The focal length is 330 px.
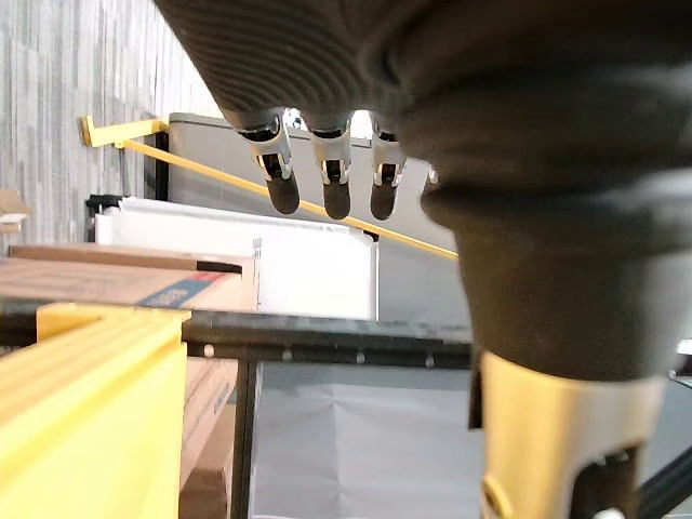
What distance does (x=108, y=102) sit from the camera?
1.14 m

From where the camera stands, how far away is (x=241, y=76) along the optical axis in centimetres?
7.5

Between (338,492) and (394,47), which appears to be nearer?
(394,47)

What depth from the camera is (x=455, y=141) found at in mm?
60

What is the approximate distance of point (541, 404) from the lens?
6.7 cm

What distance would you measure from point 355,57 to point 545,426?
3.35 inches

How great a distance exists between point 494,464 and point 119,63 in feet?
5.24

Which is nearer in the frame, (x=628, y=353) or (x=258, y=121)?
(x=628, y=353)

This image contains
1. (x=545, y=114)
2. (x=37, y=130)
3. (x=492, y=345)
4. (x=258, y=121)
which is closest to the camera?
(x=545, y=114)

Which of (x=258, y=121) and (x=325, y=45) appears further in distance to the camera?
(x=258, y=121)

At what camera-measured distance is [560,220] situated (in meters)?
0.06

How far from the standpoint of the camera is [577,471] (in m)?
0.07

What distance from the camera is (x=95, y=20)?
1024 millimetres

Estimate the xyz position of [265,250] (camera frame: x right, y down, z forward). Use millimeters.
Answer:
(-364, -69, 1315)

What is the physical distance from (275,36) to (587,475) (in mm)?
108

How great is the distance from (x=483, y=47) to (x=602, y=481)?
86 millimetres

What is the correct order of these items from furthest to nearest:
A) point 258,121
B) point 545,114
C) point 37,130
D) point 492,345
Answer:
point 37,130 > point 258,121 > point 492,345 > point 545,114

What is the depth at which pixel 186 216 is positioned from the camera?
1.22m

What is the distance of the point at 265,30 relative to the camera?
61 millimetres

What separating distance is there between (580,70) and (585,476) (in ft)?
0.25

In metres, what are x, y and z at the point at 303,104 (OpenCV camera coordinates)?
(-0.013, -0.042, 0.084)

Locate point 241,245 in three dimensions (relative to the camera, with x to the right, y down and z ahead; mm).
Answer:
(-449, -84, 1283)

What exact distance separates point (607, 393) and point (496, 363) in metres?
0.02
